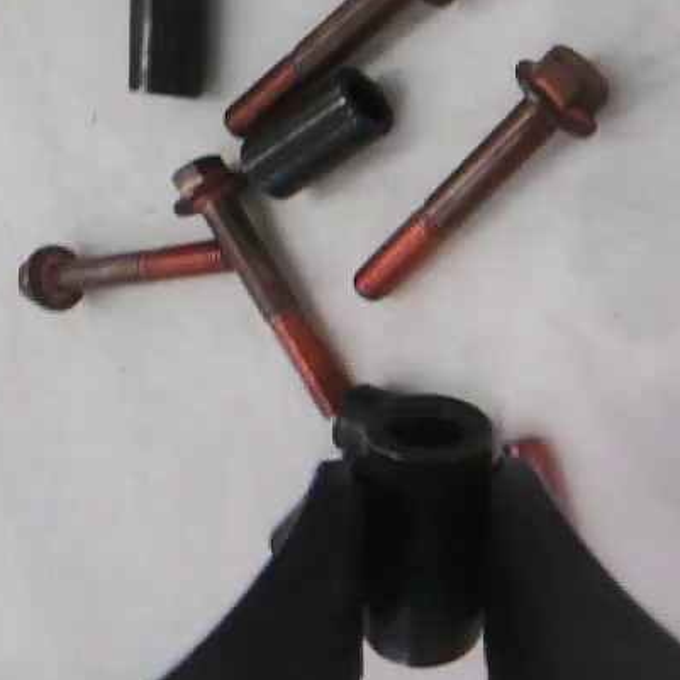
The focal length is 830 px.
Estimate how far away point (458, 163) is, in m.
0.19
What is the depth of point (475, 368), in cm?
19.1
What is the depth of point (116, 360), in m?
0.25
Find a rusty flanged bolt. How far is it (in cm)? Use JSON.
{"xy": [209, 189], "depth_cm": 20.8}
